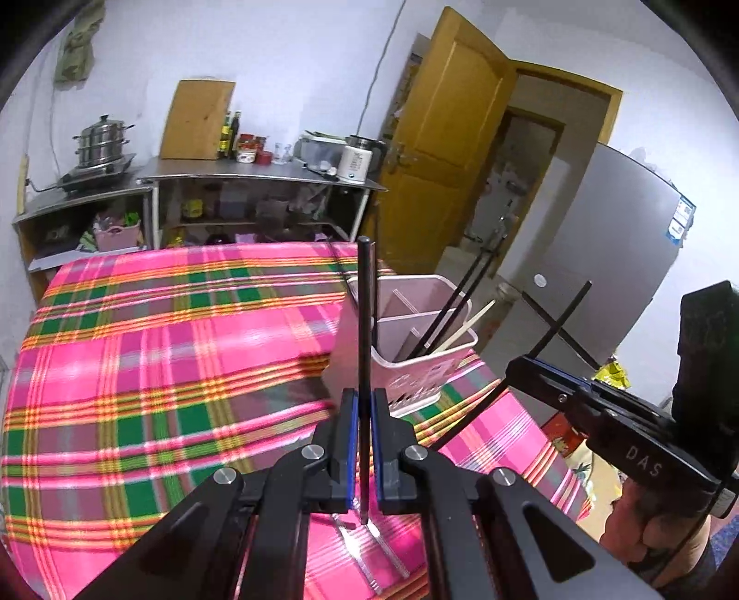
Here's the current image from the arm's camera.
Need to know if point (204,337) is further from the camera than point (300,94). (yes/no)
No.
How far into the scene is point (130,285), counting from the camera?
Approx. 356 millimeters.
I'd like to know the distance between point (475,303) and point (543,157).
Approx. 2074 millimeters.
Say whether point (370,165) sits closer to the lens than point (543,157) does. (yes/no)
Yes.
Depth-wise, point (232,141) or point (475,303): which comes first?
Point (232,141).
